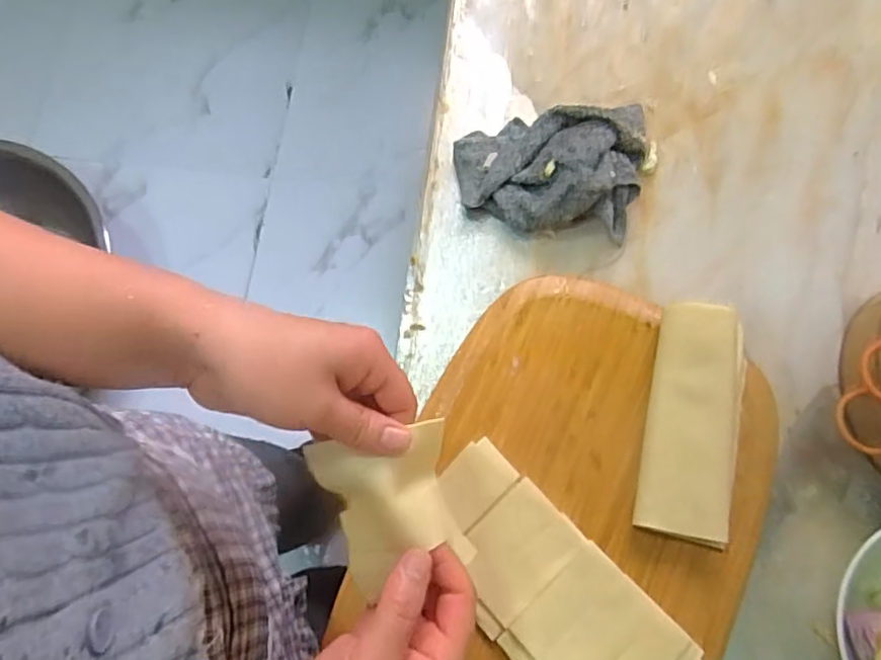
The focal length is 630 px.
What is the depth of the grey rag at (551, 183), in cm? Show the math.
Opposite edges: (452, 160), (647, 160)
Actual span ~ 15.6 cm
Span in the image = 647 - 452 = 195 px
Depth = focal length * actual span / span in the image = 630 * 15.6 / 195 = 50.4 cm
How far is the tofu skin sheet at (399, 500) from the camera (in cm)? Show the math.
Opposite edges: (309, 443), (373, 603)
Actual span ~ 9.2 cm
Span in the image = sqrt((373 - 309)**2 + (603 - 443)**2) = 172 px
Depth = focal length * actual span / span in the image = 630 * 9.2 / 172 = 33.7 cm
